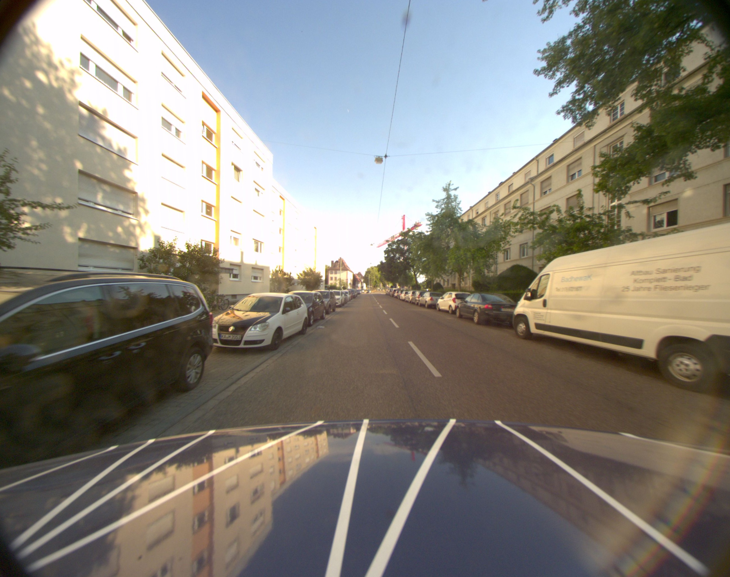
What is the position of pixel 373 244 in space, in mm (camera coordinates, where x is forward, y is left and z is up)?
(45997, -1183, 8369)

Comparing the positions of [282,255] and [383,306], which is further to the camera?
[282,255]

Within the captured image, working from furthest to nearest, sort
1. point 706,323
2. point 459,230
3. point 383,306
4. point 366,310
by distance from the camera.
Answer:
point 459,230
point 383,306
point 366,310
point 706,323

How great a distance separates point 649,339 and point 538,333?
2704mm

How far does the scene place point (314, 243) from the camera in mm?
54124

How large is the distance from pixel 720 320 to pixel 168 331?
7468 mm

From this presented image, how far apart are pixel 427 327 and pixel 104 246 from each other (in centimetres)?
1483

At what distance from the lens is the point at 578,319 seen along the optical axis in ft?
18.9

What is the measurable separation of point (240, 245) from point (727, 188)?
30870 millimetres

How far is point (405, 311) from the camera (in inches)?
729

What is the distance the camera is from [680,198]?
1492cm

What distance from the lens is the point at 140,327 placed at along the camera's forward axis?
334cm

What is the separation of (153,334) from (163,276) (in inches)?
491

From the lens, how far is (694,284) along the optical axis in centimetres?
379

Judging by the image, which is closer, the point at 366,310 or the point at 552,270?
the point at 552,270

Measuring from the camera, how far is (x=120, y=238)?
12.1 m

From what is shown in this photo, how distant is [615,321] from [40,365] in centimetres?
816

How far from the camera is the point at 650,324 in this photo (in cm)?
433

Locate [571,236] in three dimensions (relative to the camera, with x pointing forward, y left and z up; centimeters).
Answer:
(1177, -943, 251)

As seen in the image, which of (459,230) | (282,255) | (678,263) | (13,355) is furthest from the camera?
(282,255)

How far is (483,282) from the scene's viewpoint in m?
29.7

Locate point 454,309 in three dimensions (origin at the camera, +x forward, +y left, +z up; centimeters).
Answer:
(1628, -556, -117)
